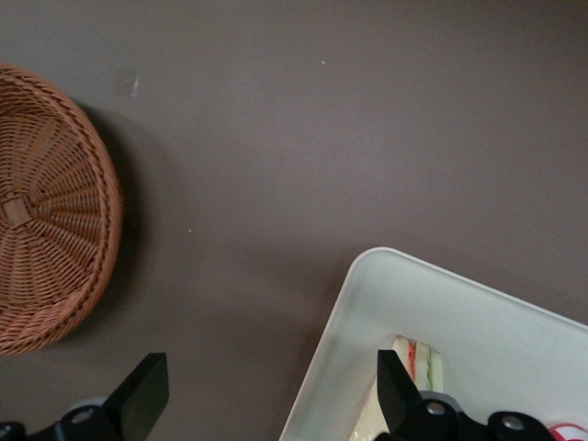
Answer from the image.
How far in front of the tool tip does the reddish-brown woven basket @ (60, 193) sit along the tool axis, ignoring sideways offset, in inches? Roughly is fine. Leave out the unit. 9
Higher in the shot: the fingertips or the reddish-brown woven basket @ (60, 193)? the reddish-brown woven basket @ (60, 193)
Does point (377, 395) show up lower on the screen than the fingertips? yes
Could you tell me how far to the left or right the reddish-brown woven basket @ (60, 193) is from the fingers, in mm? left 247
